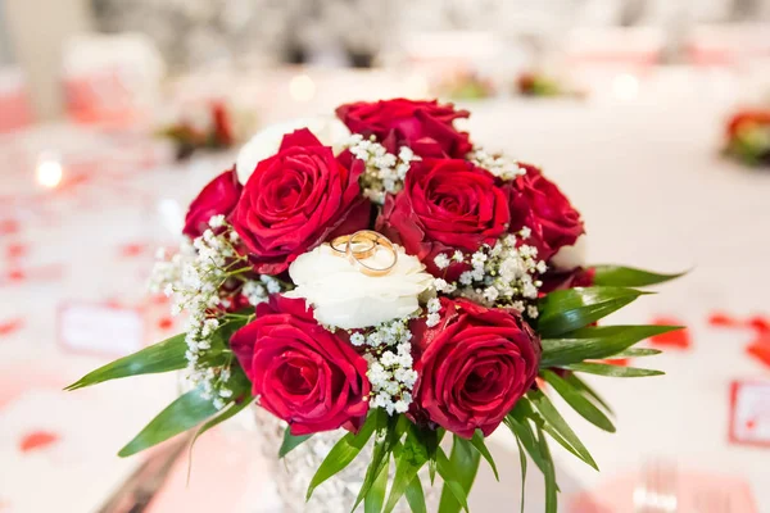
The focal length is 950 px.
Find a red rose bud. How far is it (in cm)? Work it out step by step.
Location: (298, 203)
Opposite edges: (249, 250), (359, 160)
Apparent size = √((359 - 249)² + (250 - 160)²) = 142 px
True size ≈ 6.9 cm
Depth = focal length × true size / apparent size = 950 × 6.9 / 142 = 46.2 cm
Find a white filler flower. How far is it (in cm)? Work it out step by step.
Location: (358, 287)
Opposite edges: (286, 293), (426, 289)
Apparent size = √((426 - 286)² + (293 - 289)²) = 140 px
True size ≈ 6.3 cm
Depth = focal length × true size / apparent size = 950 × 6.3 / 140 = 42.8 cm
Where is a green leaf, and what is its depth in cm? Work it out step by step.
Location: (596, 343)
Opposite edges: (543, 354), (679, 326)
Apparent size = √((679 - 543)² + (354 - 326)²) = 139 px
True size ≈ 7.1 cm
Depth = focal length × true size / apparent size = 950 × 7.1 / 139 = 48.5 cm
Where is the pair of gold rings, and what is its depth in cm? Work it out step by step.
Location: (365, 250)
Opposite edges: (331, 241), (397, 260)
Apparent size = √((397 - 331)² + (260 - 241)²) = 69 px
True size ≈ 3.2 cm
Depth = focal length × true size / apparent size = 950 × 3.2 / 69 = 44.1 cm
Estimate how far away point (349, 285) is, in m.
0.424
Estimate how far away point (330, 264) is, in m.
0.435
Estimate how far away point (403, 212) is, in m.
0.457
